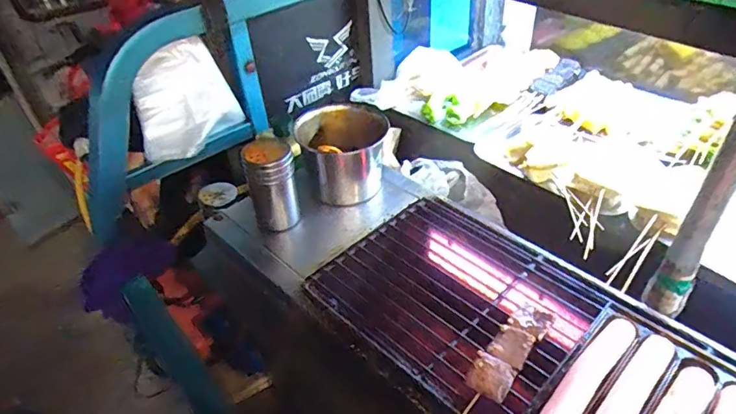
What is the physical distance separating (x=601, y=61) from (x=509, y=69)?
0.20 meters

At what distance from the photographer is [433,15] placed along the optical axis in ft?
3.31

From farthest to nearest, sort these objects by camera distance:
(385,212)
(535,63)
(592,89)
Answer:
(535,63) > (592,89) > (385,212)

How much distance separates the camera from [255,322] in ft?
2.41

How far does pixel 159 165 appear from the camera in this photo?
78.5 cm

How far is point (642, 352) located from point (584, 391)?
0.08 m

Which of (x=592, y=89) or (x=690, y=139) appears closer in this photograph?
(x=690, y=139)

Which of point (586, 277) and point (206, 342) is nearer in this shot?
point (586, 277)

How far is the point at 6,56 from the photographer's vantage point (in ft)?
5.23

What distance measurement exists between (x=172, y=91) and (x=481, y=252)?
522mm

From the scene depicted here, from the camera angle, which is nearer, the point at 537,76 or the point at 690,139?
the point at 690,139

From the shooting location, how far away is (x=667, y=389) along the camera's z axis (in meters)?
0.46

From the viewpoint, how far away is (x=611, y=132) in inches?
33.25

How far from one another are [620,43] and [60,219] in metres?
1.91

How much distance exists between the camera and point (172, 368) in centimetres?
102.3

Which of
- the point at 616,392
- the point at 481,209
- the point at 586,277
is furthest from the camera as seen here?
the point at 481,209

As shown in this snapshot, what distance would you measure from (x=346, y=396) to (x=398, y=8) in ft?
2.22

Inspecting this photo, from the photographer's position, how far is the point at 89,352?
1.87 m

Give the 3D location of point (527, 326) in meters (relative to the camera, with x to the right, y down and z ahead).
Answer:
(0.171, 0.127, 0.531)

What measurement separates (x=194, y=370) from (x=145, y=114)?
53.2 cm

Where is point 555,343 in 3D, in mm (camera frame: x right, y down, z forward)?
(194, 142, 516)

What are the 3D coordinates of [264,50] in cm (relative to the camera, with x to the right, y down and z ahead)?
(-16.8, -25.4, 80.8)

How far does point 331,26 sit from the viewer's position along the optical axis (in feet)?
2.87
